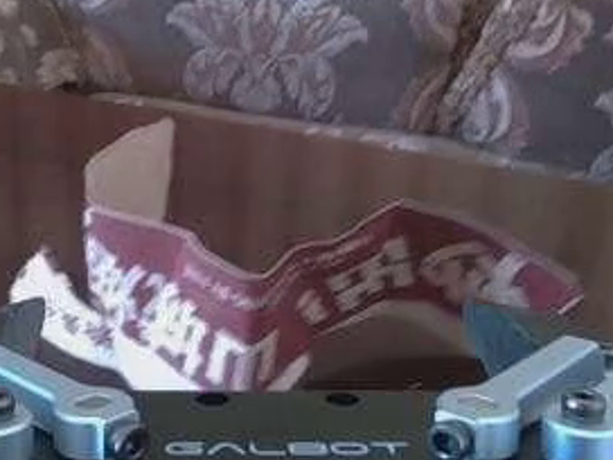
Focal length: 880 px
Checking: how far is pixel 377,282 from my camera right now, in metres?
About 0.287 m.
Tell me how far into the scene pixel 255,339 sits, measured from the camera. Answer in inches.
It's 9.9 in away.
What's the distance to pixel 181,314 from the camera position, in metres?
0.262 m from the camera.
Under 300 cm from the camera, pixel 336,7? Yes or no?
yes
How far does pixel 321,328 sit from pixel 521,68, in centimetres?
Around 108.2 cm, point to point.
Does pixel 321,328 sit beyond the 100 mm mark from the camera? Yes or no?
yes
